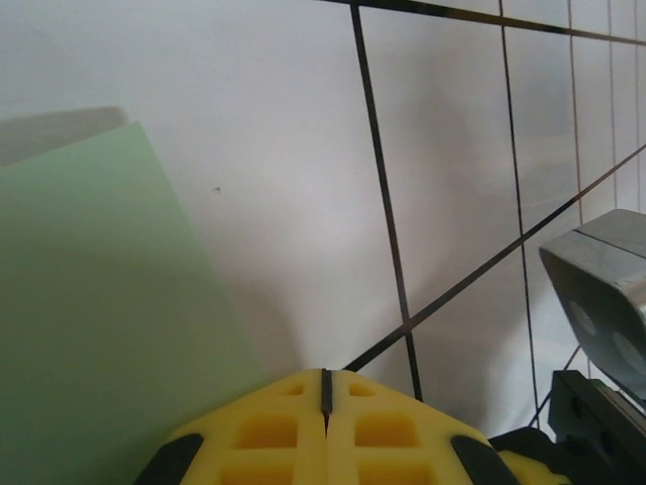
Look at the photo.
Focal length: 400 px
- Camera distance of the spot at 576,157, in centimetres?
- Looks like 25.5 cm.
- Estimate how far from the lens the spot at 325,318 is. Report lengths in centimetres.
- 10.6 cm.
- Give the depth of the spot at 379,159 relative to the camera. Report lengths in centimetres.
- Looks like 12.0 cm.
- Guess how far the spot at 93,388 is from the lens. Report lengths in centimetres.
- I'd estimate 6.9 cm.
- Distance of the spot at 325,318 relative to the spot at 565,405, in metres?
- 0.098 m or so.
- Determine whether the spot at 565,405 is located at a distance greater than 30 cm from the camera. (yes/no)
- no
